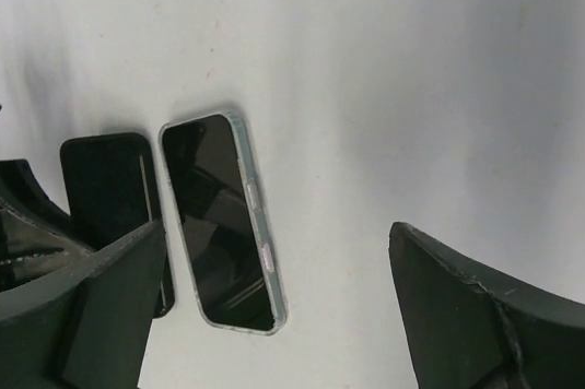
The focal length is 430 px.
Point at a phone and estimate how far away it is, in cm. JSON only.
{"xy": [208, 160], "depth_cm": 28.0}
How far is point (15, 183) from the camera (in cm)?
34.6
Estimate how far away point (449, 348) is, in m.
0.096
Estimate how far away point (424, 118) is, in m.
0.203
